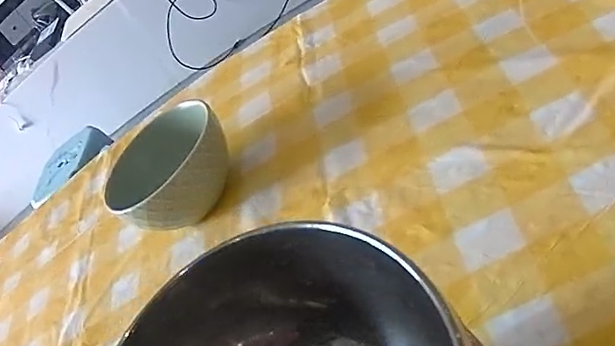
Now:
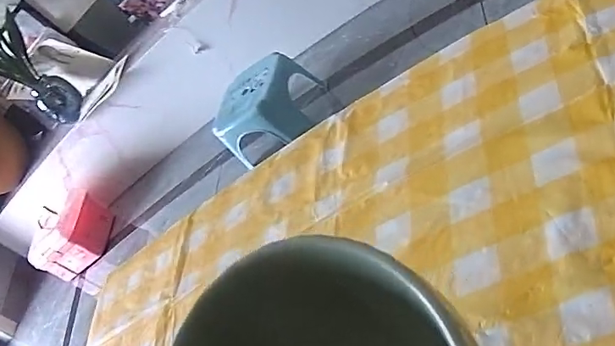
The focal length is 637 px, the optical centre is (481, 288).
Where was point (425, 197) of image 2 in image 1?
hidden
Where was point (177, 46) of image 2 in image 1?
[3, 122]
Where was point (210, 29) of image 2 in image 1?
[34, 105]
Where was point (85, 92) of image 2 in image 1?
out of view
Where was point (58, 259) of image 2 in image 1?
out of view
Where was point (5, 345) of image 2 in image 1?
out of view
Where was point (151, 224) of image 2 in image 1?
out of view
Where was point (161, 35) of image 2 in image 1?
out of view
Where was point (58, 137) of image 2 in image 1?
out of view
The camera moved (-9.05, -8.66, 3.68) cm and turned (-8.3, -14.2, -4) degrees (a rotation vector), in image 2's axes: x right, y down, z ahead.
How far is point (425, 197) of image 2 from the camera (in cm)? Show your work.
In image 1: hidden, so can't triangulate
Estimated depth ≈ 45.0 cm
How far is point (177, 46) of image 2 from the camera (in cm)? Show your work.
In image 1: (3, 122)
Lens distortion: too large to triangulate
Estimated depth ≈ 150.2 cm
